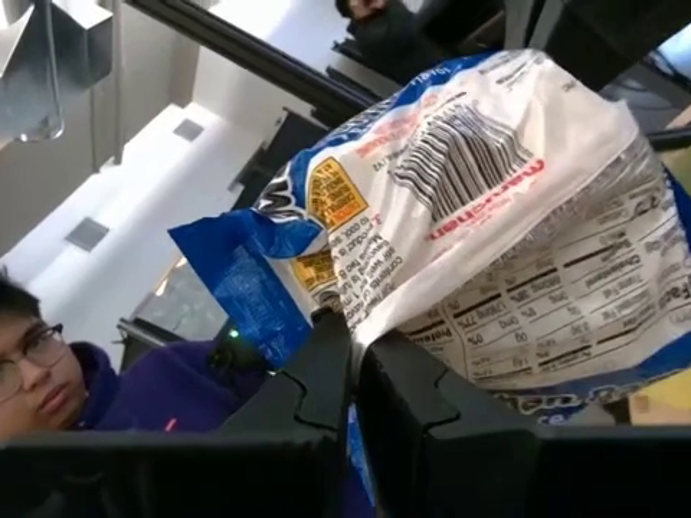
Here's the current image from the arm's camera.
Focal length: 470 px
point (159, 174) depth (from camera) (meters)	3.92
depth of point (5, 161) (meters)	2.79
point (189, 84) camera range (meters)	4.24
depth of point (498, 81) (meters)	0.11
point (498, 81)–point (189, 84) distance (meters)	4.66
